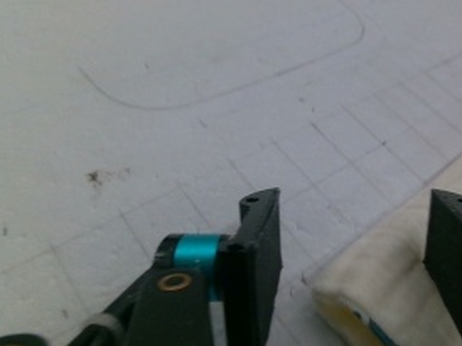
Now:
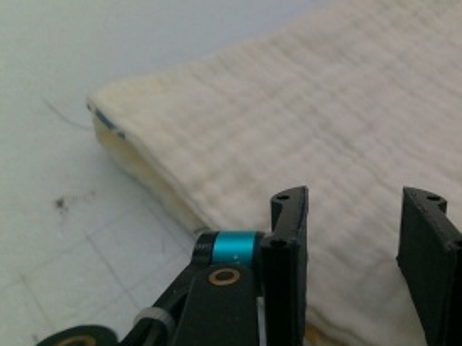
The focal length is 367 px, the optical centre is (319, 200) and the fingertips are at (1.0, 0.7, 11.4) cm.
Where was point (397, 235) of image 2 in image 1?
[424, 238]
